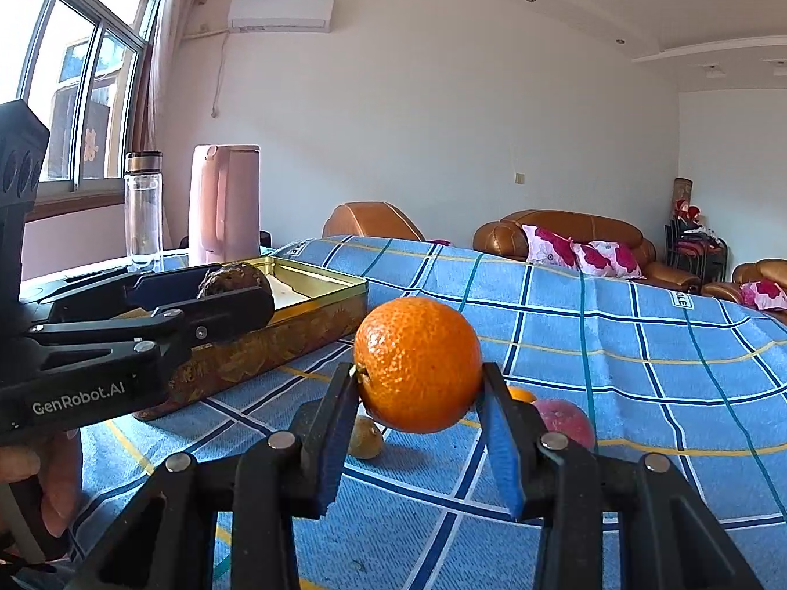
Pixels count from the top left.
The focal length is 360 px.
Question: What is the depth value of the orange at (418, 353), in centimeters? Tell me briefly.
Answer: The depth of the orange at (418, 353) is 10.0 centimeters.

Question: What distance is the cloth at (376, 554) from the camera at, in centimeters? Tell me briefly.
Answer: Seen from the camera, the cloth at (376, 554) lies at a depth of 12.6 centimeters.

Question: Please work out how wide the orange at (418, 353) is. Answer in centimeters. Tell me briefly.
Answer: In reality, the orange at (418, 353) is 3.8 centimeters wide.

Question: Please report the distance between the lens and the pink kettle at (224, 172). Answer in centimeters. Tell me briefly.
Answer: From the lens, the pink kettle at (224, 172) is about 47.8 centimeters away.

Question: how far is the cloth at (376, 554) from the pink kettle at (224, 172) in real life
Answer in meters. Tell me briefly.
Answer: Straight-line distance, the pink kettle at (224, 172) to the cloth at (376, 554): 0.533 meters.

